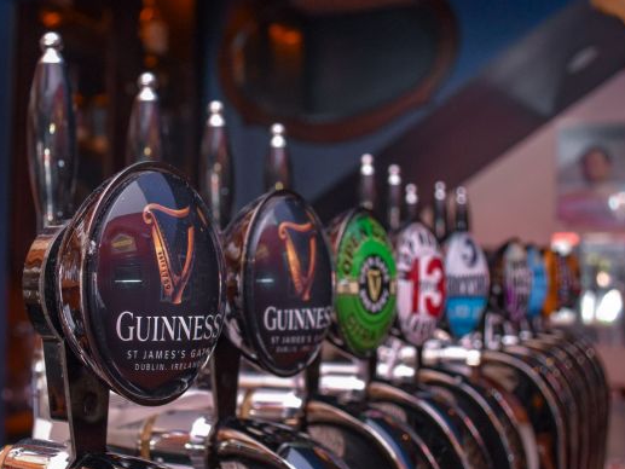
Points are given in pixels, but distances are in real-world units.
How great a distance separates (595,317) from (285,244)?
5125 mm

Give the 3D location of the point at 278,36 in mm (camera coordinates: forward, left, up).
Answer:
(4966, 185, 1063)

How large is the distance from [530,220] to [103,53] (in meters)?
2.77

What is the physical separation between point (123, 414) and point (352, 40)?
4445mm

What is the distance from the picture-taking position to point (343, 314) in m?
0.85

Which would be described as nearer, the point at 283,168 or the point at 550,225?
the point at 283,168

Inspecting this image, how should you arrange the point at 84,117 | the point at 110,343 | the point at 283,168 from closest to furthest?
1. the point at 110,343
2. the point at 283,168
3. the point at 84,117

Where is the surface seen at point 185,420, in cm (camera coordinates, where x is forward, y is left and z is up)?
(72, 10, -15)

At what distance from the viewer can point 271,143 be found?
0.95 meters

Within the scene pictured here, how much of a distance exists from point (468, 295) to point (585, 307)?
182 inches

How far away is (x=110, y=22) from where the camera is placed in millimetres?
4081

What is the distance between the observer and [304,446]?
0.70 m

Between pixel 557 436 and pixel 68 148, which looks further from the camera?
pixel 557 436

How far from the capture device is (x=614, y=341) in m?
5.49

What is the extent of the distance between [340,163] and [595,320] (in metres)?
1.98

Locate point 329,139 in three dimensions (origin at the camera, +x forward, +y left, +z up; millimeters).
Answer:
(4685, -83, 481)

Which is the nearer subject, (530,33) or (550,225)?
(530,33)

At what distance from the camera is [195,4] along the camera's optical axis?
15.8ft

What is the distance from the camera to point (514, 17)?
14.7 ft

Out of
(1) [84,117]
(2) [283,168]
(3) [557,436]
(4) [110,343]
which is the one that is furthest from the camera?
(1) [84,117]

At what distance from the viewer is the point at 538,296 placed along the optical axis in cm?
169

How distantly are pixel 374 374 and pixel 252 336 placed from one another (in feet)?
0.92

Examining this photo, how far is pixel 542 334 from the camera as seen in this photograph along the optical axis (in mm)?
1861
